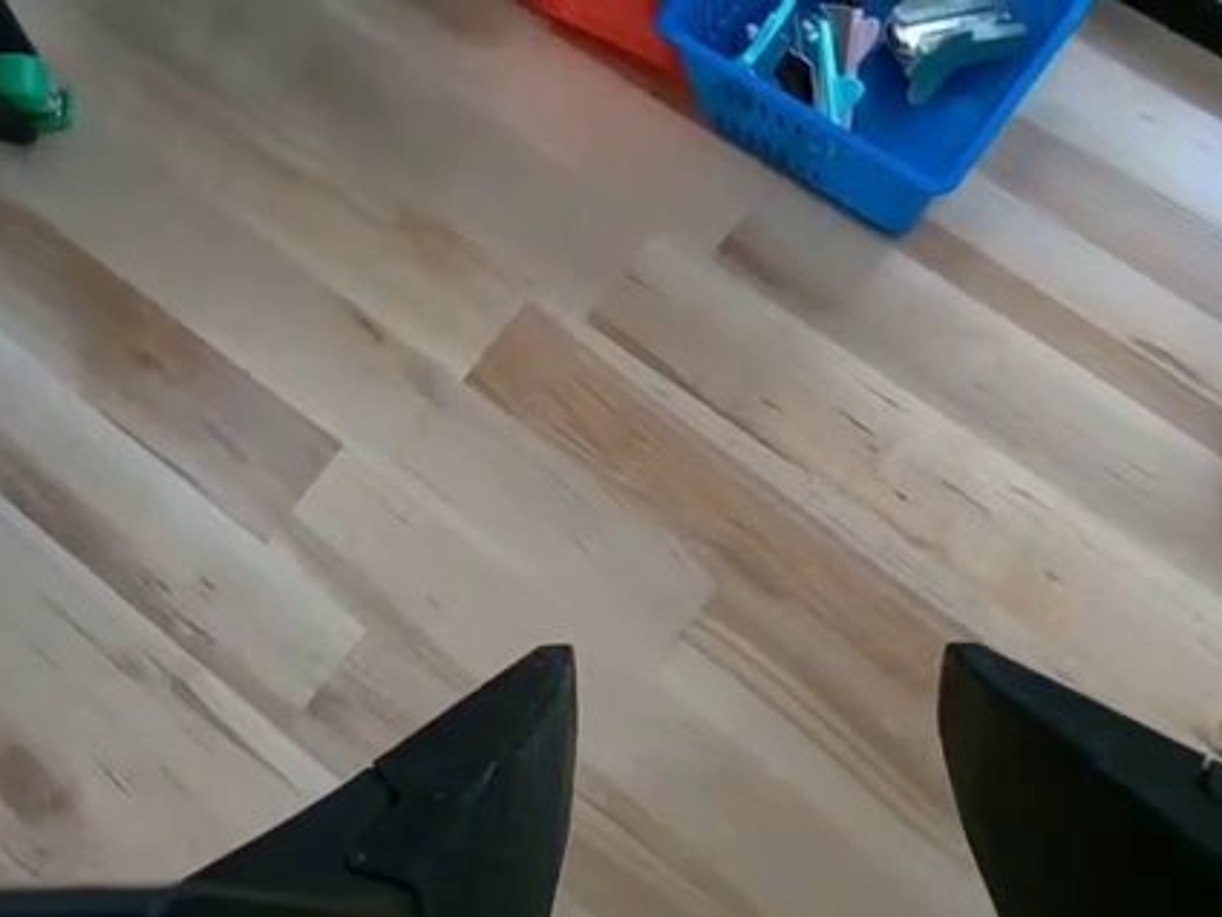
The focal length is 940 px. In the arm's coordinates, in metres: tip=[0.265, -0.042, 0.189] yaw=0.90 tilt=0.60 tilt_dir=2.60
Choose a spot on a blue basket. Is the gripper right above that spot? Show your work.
Blue basket: at (886, 162)
Spot straight below the gripper: (772, 723)
Gap right in the picture ≈ 0.039 m
Gap up in the picture ≈ 0.169 m
Picture right, in the arm's axes = (cos(yaw), sin(yaw)) = (cos(0.90), sin(0.90)) = (0.622, 0.783)
Picture up, in the arm's axes = (-sin(yaw), cos(yaw)) = (-0.783, 0.622)
Move = gap right * picture right + gap up * picture up = 0.039 * (0.622, 0.783) + 0.169 * (-0.783, 0.622) = (-0.108, 0.136) m
New position = tip + move = (0.265, -0.042) + (-0.108, 0.136) = (0.157, 0.094) m
Distance to move = sqrt((-0.108)^2 + 0.136^2) = 0.174 m
Lined up (within 0.02 m)? 0.174 >= 0.02, so no
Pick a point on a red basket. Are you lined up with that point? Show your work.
Red basket: at (638, 41)
Spot straight below the gripper: (772, 723)
Gap right in the picture ≈ -0.044 m
Gap up in the picture ≈ 0.242 m
Picture right, in the arm's axes = (cos(yaw), sin(yaw)) = (cos(0.90), sin(0.90)) = (0.622, 0.783)
Picture up, in the arm's axes = (-sin(yaw), cos(yaw)) = (-0.783, 0.622)
Move = gap right * picture right + gap up * picture up = -0.044 * (0.622, 0.783) + 0.242 * (-0.783, 0.622) = (-0.217, 0.116) m
New position = tip + move = (0.265, -0.042) + (-0.217, 0.116) = (0.048, 0.074) m
Distance to move = sqrt((-0.217)^2 + 0.116^2) = 0.246 m
Lined up (within 0.02 m)? 0.246 >= 0.02, so no
